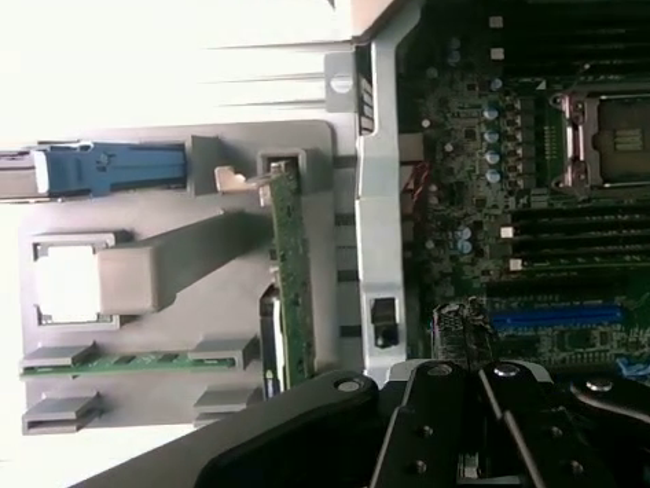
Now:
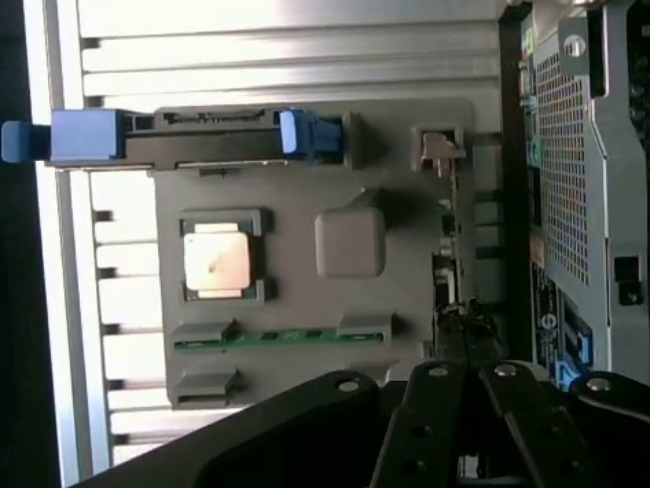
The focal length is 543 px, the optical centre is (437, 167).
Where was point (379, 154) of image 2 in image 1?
hidden
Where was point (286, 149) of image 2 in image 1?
[41, 188]
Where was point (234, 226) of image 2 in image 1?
[88, 249]
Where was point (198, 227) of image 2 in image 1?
[52, 250]
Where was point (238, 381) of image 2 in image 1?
[97, 405]
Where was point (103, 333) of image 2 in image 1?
out of view
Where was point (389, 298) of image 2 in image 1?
[249, 322]
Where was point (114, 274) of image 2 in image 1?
out of view
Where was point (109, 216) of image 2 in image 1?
out of view
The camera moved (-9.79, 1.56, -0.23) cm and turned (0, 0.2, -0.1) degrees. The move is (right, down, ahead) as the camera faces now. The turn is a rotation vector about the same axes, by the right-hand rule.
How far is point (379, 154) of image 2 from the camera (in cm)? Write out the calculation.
Same point in image 1: hidden, so can't triangulate
Depth by eye: about 37.1 cm
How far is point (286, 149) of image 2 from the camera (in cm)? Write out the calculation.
Same point in image 1: (41, 188)
Lens distortion: small
With the camera's turn undone = (41, 188) rotated by (0, -0.2, 0.1) degrees = (38, 187)
Shift in x = 38 - 286 = -248 px
Pixels from centre = 38 - 437 = -399 px
Depth = (focal length * move right - pixels from centre * move ahead) / shift = (543 * (-9.79) - (-399) * (-0.23)) / (-248) = (-5315.97 - 91.77) / (-248) = -5407.74 / (-248) = 21.8 cm
